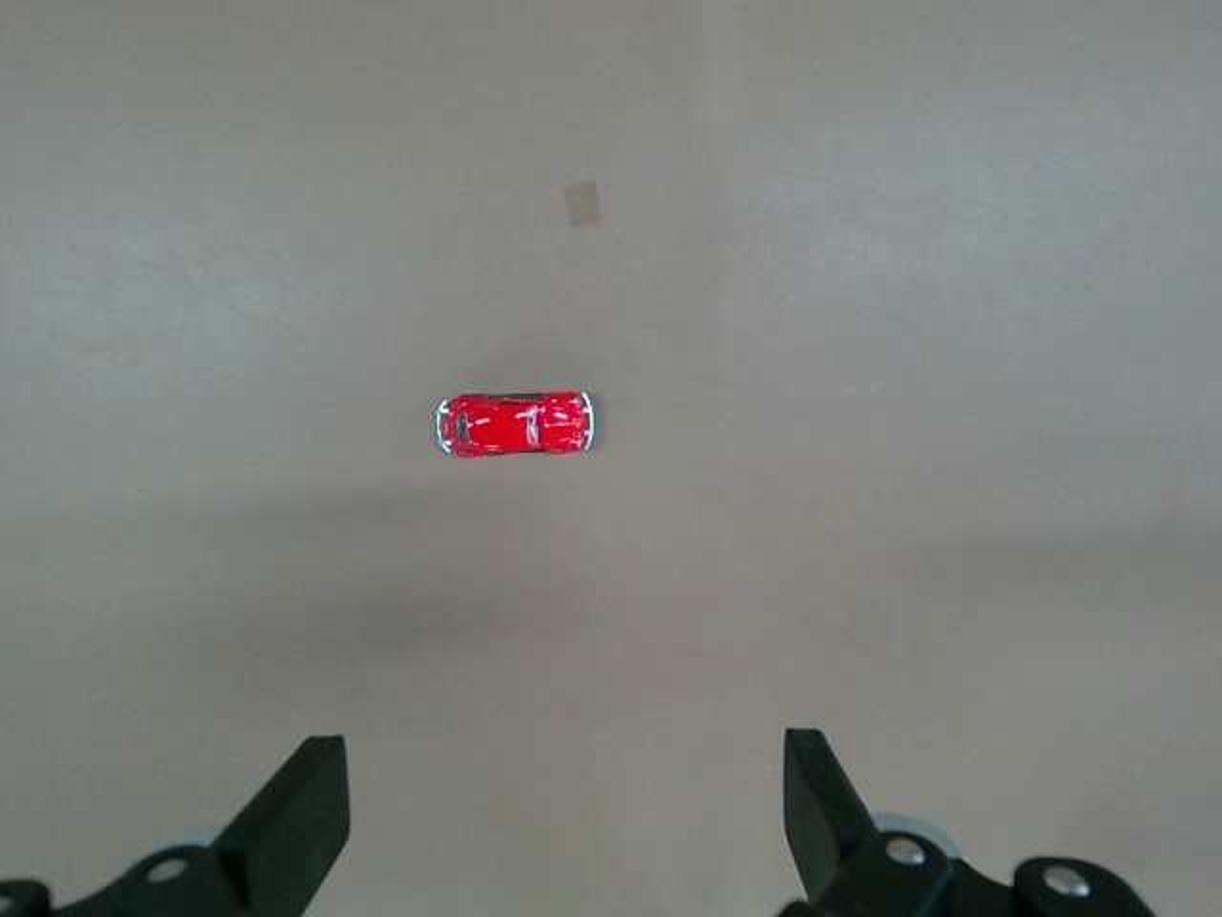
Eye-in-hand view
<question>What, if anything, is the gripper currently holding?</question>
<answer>Nothing.</answer>
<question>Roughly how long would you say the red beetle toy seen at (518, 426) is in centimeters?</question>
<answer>~11.7 cm.</answer>
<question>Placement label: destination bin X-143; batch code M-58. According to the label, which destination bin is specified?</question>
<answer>The specified destination bin is X-143.</answer>
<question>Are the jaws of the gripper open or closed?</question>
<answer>The jaws of the gripper are open.</answer>
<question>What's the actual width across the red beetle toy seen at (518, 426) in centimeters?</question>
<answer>~4.2 cm.</answer>
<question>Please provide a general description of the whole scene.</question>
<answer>A small red toy car rests on a plain greyish-beige surface, with a small tan rectangular patch elsewhere on that surface. Two dark gripper fingers extend into view from the bottom edge of the photo.</answer>
